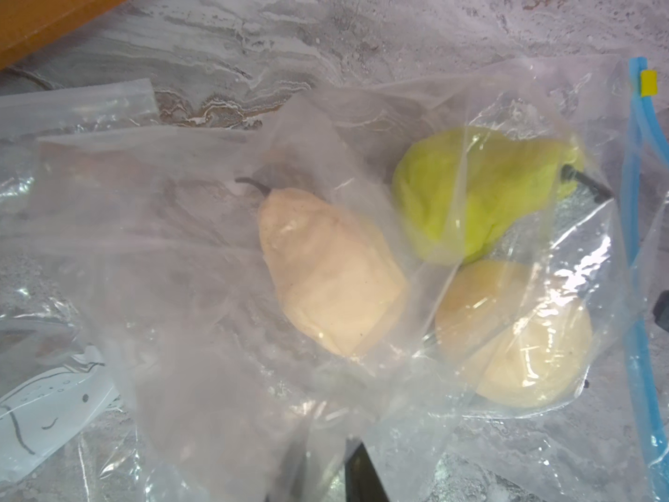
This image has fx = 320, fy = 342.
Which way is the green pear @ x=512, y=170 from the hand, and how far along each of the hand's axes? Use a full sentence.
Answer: Relative to the gripper's fingertips, the green pear @ x=512, y=170 is positioned 9.0cm to the right, 6.2cm up and 9.5cm forward.
